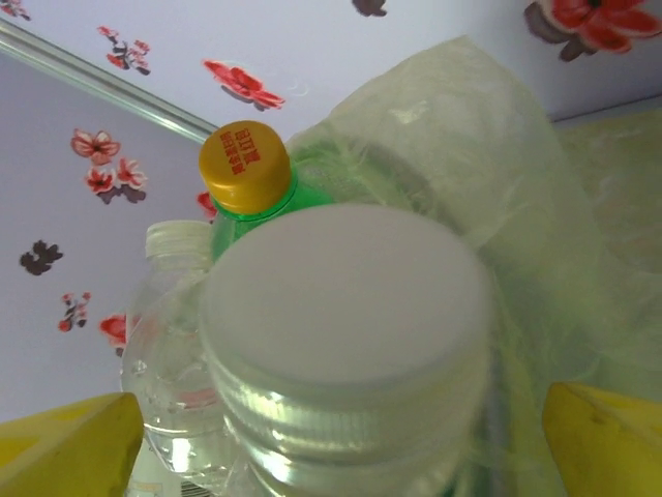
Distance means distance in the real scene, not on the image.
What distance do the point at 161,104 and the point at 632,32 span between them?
658 mm

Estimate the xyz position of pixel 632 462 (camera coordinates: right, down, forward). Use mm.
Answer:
(50, 35, 66)

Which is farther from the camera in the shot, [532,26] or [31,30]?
[31,30]

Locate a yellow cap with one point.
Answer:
[245,167]

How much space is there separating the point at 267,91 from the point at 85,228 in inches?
15.02

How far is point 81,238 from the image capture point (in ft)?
2.16

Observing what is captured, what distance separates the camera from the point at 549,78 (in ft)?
1.22

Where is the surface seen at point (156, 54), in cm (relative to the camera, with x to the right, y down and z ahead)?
(-24.5, -26.9, 55.2)

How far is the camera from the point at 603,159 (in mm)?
358

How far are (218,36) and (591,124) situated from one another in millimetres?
413

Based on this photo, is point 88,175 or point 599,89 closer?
point 599,89

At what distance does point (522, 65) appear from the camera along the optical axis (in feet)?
1.21

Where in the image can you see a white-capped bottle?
(345, 311)

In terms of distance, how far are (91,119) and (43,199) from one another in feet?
0.49

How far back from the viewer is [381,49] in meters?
0.41

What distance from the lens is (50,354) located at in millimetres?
639

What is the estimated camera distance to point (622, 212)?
332mm

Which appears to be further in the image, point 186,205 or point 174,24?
point 186,205

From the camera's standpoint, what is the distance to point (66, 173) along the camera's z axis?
25.37 inches
